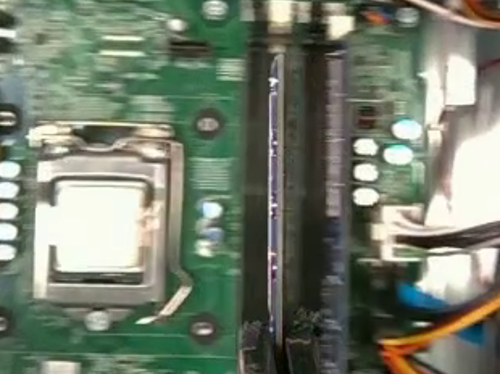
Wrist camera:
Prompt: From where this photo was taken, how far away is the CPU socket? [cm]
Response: Its depth is about 23.4 cm.

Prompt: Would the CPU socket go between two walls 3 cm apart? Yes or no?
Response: No.

